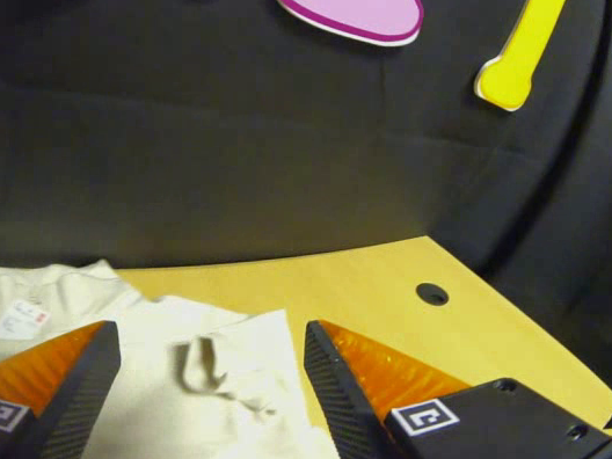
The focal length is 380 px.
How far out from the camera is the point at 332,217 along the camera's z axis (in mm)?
421

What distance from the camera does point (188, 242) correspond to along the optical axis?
36.0 cm

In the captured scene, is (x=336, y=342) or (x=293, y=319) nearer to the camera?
(x=336, y=342)

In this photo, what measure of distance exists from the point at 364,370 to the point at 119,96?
0.212m

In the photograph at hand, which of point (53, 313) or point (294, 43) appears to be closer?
point (294, 43)

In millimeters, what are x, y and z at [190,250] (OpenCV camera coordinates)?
(-119, 28, 375)

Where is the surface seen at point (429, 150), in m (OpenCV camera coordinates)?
(0.141, -0.093, 0.390)

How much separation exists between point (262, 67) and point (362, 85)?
90 mm

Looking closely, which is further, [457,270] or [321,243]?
[457,270]

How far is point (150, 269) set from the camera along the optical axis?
39.3cm

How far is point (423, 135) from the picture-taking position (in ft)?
1.192

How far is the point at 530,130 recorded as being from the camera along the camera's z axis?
0.493 metres

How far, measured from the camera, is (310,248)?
0.476 metres

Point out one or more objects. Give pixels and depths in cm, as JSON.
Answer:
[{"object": "pale wooden table", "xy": [498, 342], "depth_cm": 44.4}, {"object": "cream long-sleeved cloth garment", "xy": [184, 423], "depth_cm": 25.0}]

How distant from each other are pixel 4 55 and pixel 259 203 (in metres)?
0.255

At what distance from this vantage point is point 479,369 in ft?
1.286

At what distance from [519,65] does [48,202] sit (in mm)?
518

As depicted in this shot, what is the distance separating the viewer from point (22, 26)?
0.125 m
